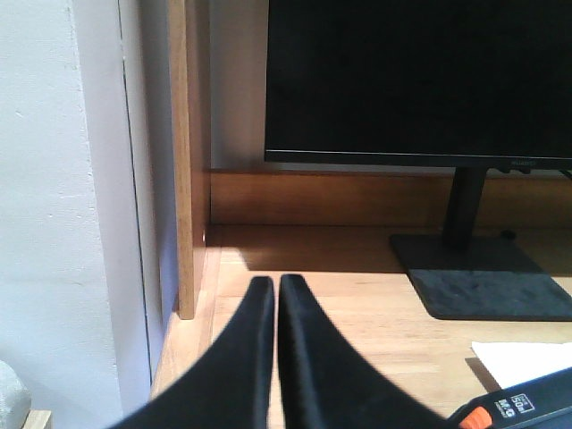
Q1. depth of pixel (x=546, y=363)
[millimeters] A rough figure will do. Just the number.
A1. 401

Q2. Is it pixel (x=92, y=289) or pixel (x=230, y=172) that's closer to the camera?
A2. pixel (x=92, y=289)

Q3. How far off is pixel (x=206, y=153) from pixel (x=426, y=60)? [millimeters] A rough figure will do. Just the number.
A3. 291

Q4. Need to know if pixel (x=206, y=153) is further from the camera than pixel (x=426, y=60).
A4. yes

Q5. If I'm looking through this camera, how far away is pixel (x=41, y=91)? [millimeters] A rough figure will do. Just the number.
A5. 351

Q6. What's the camera depth reading for pixel (x=141, y=130)? [millimeters] A rough figure will do. Just the number.
A6. 505

